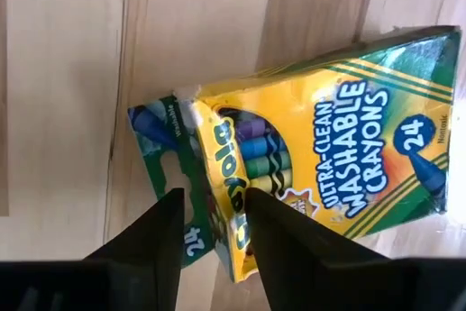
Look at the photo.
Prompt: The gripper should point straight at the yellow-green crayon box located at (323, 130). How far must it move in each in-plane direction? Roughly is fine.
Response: right by 4 centimeters, then up by 3 centimeters

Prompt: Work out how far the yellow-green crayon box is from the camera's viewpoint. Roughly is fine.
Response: roughly 10 centimeters

